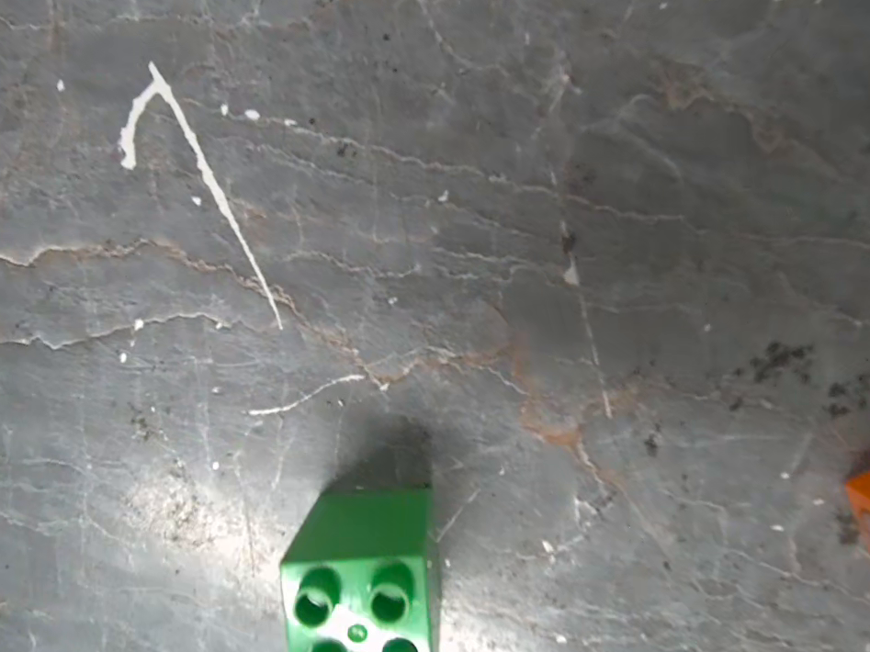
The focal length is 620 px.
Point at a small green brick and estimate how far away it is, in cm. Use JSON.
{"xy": [358, 600], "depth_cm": 13.4}
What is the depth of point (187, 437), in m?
0.17
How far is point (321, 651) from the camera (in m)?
0.13
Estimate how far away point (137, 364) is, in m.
0.17
